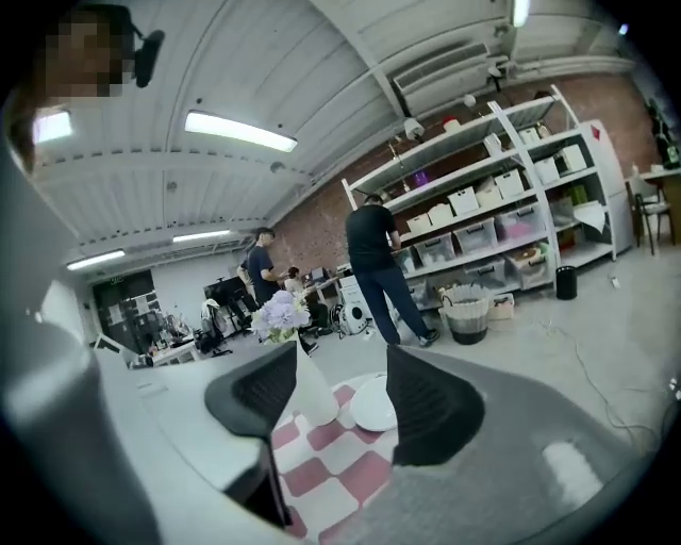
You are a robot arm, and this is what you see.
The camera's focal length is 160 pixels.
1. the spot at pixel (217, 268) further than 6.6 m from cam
No.
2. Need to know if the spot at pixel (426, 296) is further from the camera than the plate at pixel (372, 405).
Yes.
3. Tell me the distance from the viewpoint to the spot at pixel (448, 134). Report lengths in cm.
About 118.5 cm from the camera.
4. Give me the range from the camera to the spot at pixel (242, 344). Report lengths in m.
3.181 m or so.
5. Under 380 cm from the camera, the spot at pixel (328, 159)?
Yes.
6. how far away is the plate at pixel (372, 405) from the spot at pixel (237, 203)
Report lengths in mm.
It's about 3797 mm.
